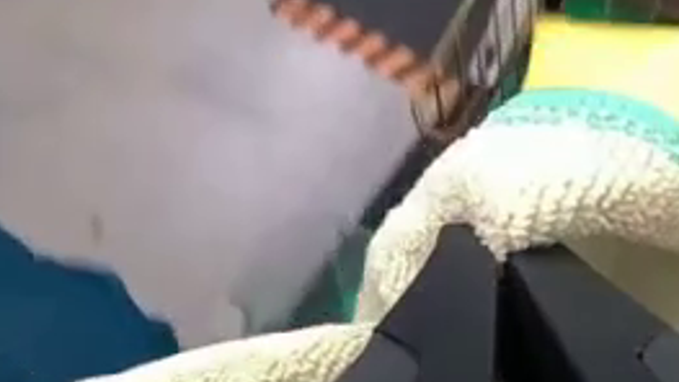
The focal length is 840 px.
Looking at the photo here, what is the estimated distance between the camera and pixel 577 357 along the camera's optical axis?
70 mm

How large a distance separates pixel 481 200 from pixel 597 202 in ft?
0.049

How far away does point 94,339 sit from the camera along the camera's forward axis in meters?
0.552

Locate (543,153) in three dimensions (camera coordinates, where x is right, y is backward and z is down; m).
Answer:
(0.026, -0.106, -0.005)

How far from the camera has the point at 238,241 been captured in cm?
144.4

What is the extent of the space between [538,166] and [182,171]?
1460 mm

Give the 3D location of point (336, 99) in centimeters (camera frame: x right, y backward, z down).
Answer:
(-0.2, -158.9, -17.6)

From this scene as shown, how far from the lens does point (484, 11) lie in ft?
1.746

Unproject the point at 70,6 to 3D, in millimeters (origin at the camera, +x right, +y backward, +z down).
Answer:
(-560, -1777, -390)

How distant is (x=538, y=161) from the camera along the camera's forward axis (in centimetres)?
10.5

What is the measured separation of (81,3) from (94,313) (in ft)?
4.443

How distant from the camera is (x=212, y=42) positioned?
1.690 meters

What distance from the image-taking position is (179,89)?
1.631 m

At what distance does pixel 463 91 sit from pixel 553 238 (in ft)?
1.399

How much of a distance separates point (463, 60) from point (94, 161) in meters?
1.178

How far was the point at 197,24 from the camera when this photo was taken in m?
1.720

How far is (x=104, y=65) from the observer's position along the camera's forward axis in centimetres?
168.0
